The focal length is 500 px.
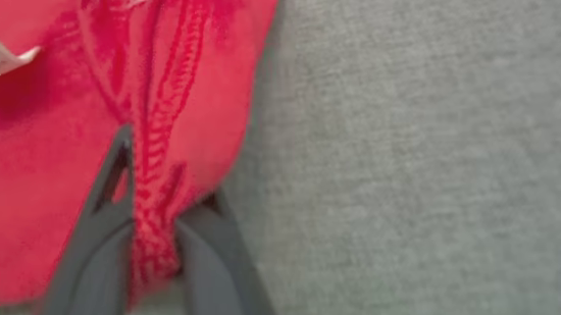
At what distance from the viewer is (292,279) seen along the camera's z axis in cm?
11.3

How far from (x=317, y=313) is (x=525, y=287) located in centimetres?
4.0

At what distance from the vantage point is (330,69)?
13.6 centimetres

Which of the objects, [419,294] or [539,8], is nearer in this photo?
[419,294]

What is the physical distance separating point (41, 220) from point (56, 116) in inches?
1.25

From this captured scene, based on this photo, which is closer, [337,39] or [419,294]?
[419,294]

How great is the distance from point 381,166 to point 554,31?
5.5 centimetres

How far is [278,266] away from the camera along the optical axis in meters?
0.114

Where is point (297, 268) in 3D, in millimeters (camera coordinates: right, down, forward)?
(3, 24, 114)

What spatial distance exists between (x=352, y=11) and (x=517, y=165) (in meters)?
0.057

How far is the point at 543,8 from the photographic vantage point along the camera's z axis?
0.454 feet

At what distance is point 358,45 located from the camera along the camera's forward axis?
0.139 m

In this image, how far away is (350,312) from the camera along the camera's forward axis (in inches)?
4.34

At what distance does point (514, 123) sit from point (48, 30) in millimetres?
130

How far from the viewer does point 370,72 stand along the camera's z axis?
134 millimetres

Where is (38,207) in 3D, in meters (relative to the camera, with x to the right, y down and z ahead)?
(-0.063, 0.014, 0.121)

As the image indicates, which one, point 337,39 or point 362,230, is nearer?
point 362,230

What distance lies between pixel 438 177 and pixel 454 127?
13mm

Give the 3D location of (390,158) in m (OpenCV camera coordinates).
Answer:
(0.024, 0.000, 0.124)

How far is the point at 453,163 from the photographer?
0.122 m

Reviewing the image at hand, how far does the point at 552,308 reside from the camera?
0.357ft
